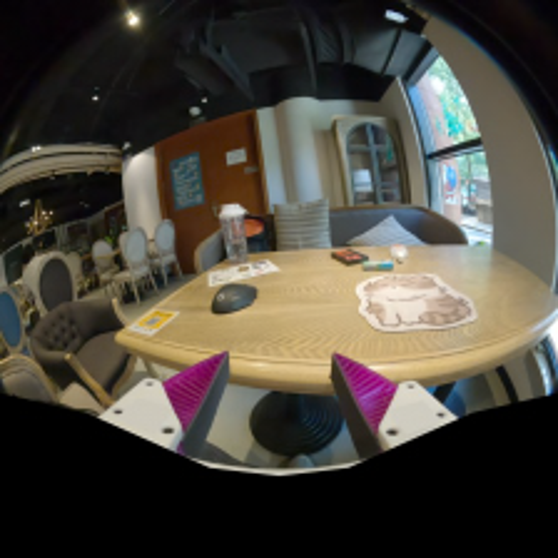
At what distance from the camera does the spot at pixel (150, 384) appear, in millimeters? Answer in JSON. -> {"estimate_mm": 92}
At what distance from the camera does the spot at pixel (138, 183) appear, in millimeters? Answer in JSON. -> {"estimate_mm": 3125}
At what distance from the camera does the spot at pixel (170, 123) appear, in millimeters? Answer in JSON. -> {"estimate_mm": 2441}
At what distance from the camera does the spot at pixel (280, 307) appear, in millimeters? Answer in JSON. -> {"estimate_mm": 436}
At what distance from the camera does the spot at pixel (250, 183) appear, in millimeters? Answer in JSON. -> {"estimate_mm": 3050}
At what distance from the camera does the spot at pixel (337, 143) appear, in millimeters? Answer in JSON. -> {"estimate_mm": 2270}
